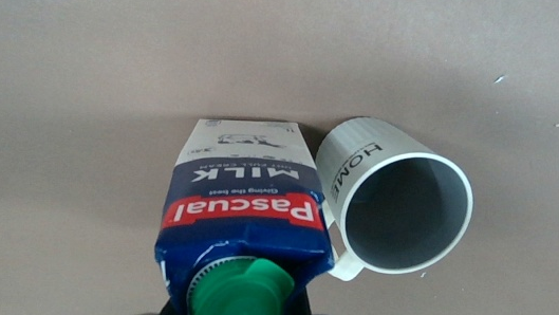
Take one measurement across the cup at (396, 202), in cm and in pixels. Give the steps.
Physical size ≈ 10.3 cm
Edges: (387, 122), (405, 271)
Apparent size = √((405 - 387)² + (271 - 122)²) = 150 px
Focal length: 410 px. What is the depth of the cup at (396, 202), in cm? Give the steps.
Depth = focal length × physical size / apparent size = 410 × 10.3 / 150 = 28.2 cm
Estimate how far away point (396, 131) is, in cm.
28.2
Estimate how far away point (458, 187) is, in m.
0.244
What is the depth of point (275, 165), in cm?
18.9
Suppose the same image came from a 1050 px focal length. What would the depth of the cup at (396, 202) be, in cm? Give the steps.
Depth = focal length × physical size / apparent size = 1050 × 10.3 / 150 = 72.1 cm
